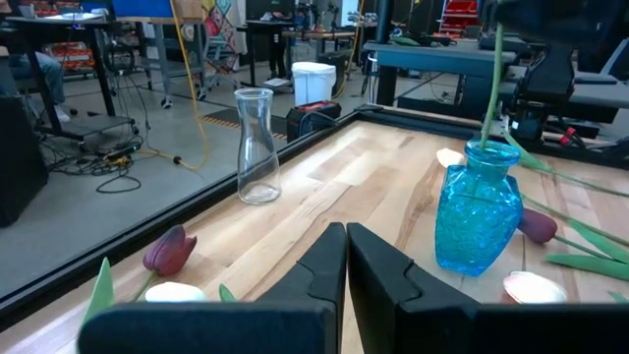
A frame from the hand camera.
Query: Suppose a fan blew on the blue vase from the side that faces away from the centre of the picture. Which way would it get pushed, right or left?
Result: left
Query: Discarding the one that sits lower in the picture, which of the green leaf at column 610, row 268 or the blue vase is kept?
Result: the blue vase
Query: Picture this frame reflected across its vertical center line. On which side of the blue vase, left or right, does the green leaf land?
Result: left
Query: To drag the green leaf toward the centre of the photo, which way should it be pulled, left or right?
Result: left
